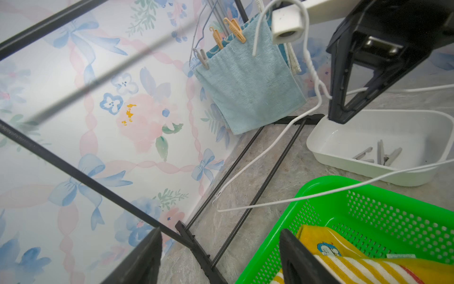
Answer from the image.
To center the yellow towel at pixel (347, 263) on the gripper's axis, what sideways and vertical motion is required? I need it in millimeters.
I'd say 183 mm right and 164 mm down.
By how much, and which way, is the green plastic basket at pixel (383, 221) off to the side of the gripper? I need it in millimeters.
279 mm right, approximately.
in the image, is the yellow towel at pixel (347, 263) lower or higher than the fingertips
In the image, the yellow towel at pixel (347, 263) appears lower than the fingertips.
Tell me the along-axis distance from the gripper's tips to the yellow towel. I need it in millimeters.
Roughly 72 mm ahead of the tips.
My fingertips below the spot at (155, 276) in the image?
No.
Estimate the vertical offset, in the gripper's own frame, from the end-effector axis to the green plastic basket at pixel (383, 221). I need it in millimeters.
Move 148 mm down.
